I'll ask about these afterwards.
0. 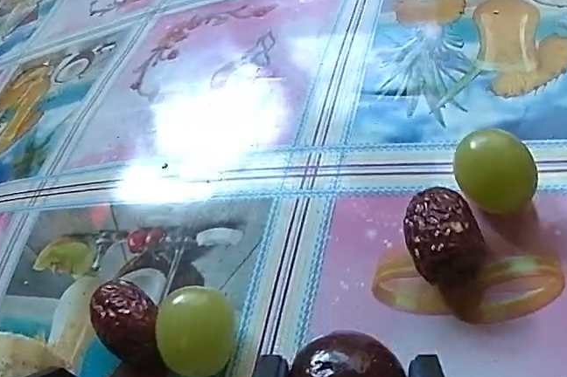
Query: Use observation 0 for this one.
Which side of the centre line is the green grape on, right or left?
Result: right
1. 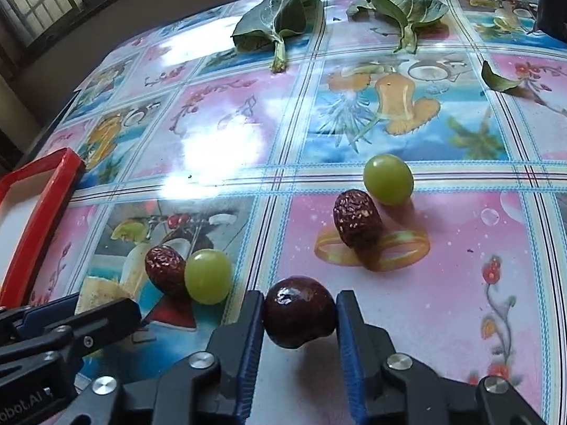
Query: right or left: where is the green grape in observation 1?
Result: right
